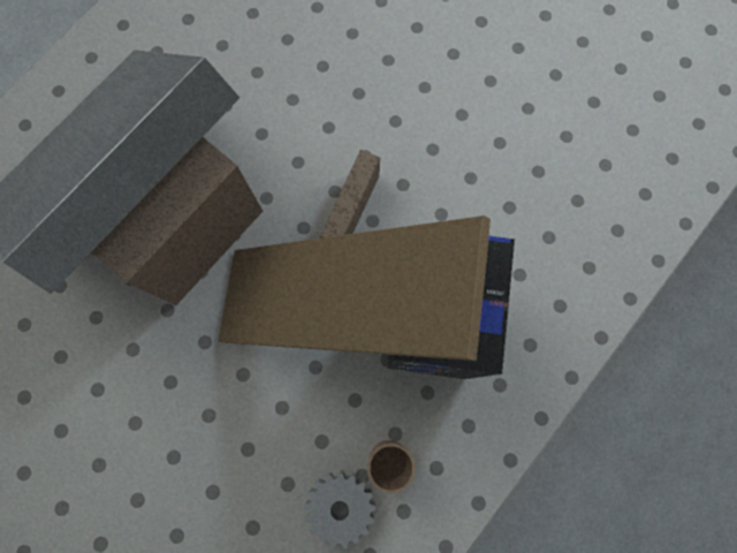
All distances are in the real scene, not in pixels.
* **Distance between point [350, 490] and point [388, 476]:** 3.2 cm
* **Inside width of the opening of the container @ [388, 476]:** 2.9 cm
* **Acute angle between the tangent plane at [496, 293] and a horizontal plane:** 0 degrees
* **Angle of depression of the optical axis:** 79 degrees
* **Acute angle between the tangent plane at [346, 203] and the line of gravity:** 90 degrees
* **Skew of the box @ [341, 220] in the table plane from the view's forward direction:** 24 degrees
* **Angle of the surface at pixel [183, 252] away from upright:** 0 degrees
